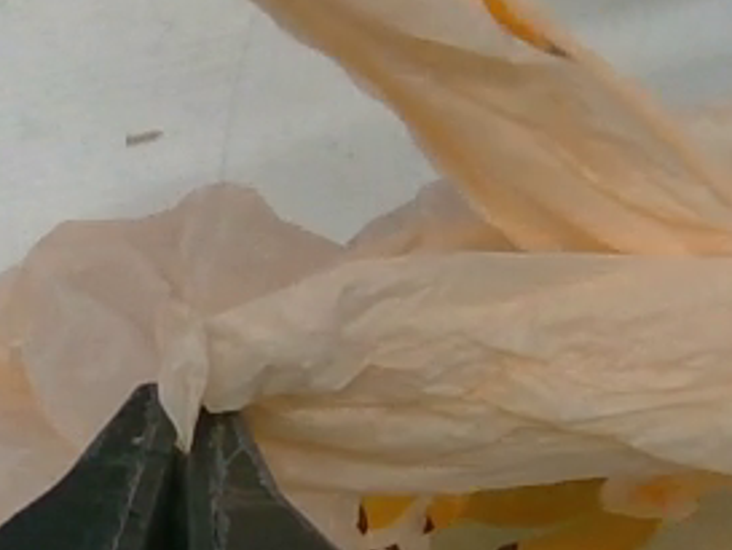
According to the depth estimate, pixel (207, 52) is 38.5cm from the camera.
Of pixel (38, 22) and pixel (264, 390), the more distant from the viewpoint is pixel (38, 22).
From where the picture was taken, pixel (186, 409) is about 13.1cm away.
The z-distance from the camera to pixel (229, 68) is 38.4cm.
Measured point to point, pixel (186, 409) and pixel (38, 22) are 28.7cm apart.
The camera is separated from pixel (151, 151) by 37.7cm.
